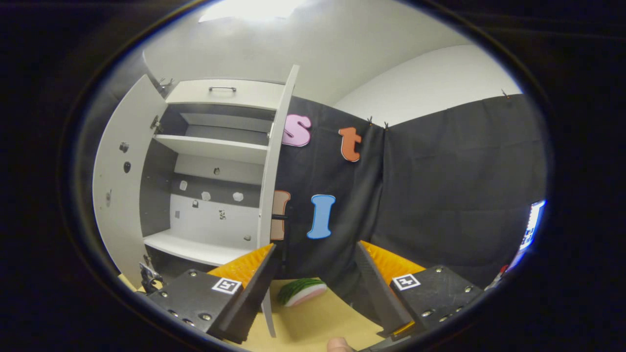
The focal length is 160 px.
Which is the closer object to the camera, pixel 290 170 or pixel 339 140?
pixel 290 170

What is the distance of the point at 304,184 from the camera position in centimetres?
86.8

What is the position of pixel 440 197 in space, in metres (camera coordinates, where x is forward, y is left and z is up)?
(0.608, -0.650, -0.106)

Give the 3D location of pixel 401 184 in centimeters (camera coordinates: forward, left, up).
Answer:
(86.4, -54.3, -3.5)

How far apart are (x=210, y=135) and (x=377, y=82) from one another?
1.53 metres

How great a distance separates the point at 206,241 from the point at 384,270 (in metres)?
0.86

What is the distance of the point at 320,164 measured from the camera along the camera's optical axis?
0.90 m

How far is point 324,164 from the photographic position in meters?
0.91

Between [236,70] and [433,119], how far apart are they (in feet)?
6.18

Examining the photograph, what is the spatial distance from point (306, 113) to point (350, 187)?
598mm

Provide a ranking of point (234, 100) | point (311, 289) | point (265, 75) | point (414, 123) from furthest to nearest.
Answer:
1. point (265, 75)
2. point (414, 123)
3. point (311, 289)
4. point (234, 100)

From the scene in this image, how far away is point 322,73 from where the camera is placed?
1.27 m

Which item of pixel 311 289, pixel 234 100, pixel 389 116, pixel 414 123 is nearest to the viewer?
pixel 234 100

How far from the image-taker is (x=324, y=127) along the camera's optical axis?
931 millimetres

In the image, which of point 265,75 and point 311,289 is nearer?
point 311,289

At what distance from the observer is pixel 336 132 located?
0.95 meters

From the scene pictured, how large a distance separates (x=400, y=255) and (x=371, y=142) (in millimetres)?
873

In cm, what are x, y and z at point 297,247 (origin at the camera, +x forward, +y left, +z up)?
(84.6, 9.5, -45.8)

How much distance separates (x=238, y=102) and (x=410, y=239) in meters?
1.09

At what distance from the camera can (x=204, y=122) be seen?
574 millimetres

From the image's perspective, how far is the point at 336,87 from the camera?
148.3cm

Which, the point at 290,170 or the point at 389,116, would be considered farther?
the point at 389,116

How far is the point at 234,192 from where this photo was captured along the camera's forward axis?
0.72 metres
